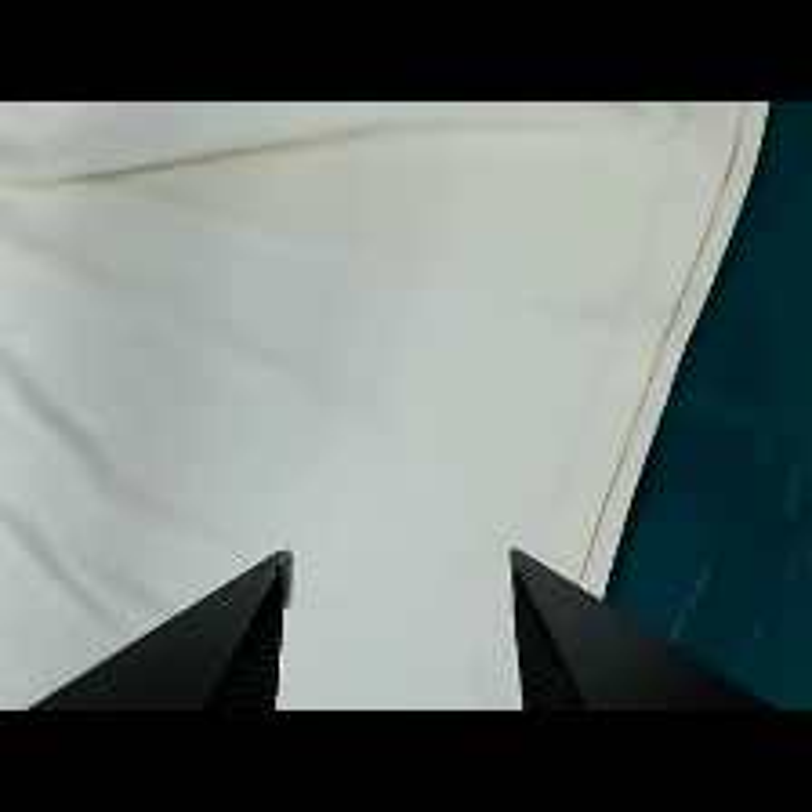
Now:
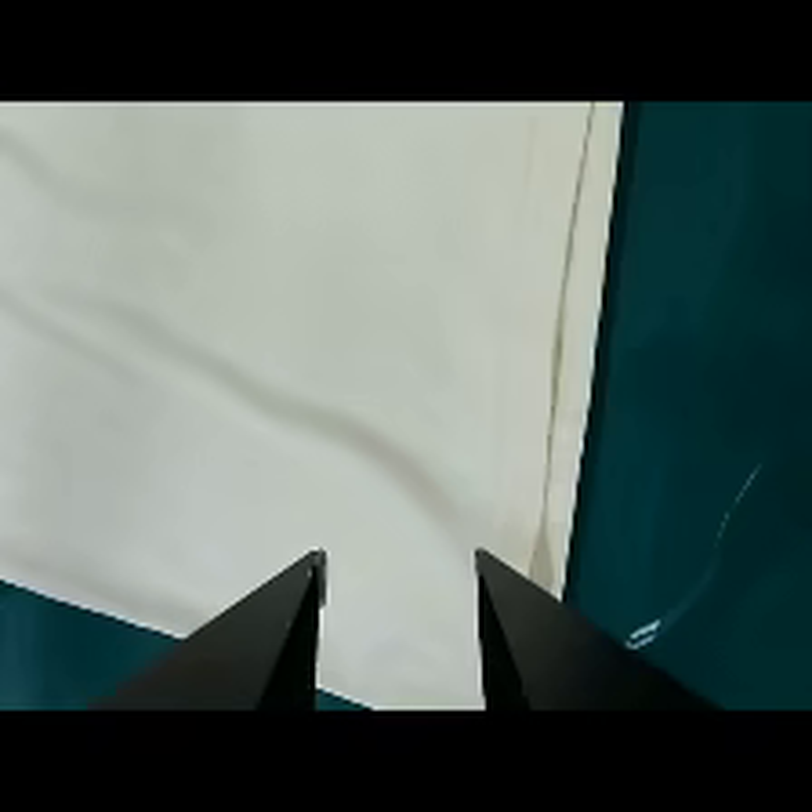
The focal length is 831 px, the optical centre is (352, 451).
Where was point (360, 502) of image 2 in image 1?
out of view
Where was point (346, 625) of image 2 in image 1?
out of view
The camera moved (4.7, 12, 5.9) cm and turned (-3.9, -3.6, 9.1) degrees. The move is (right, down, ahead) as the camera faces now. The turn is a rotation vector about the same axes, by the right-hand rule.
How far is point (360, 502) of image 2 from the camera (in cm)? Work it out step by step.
Same point in image 1: out of view, so can't triangulate
Depth ≈ 34.6 cm
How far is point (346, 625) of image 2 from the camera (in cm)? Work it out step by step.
Same point in image 1: out of view, so can't triangulate
Depth ≈ 36.0 cm
